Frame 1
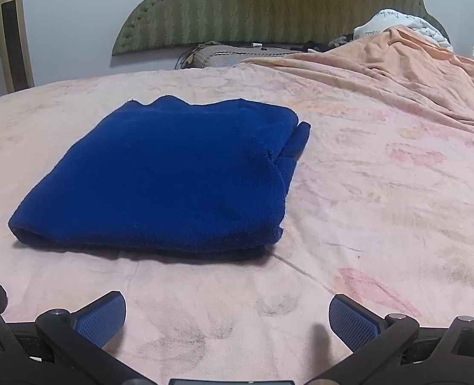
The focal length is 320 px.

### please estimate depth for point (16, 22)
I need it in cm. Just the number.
97.4

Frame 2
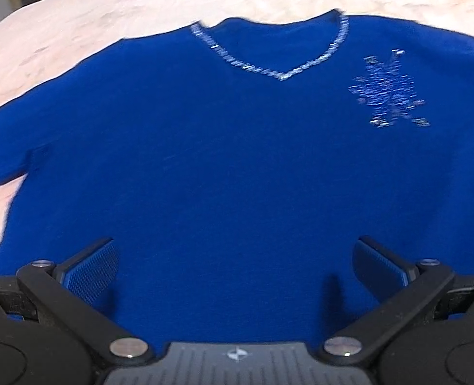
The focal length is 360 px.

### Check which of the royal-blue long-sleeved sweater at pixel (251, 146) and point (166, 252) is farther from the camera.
royal-blue long-sleeved sweater at pixel (251, 146)

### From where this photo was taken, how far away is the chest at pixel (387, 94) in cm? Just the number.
28.1

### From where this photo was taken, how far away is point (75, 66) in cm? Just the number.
37.5

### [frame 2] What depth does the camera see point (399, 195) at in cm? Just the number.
21.4

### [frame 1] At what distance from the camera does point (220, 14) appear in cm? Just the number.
138.8

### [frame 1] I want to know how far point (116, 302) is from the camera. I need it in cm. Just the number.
11.8

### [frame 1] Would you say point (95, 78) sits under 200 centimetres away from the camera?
yes

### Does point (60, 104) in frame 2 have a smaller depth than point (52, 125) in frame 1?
yes

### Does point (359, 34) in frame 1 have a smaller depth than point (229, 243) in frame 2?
no

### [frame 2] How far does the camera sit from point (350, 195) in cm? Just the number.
22.0

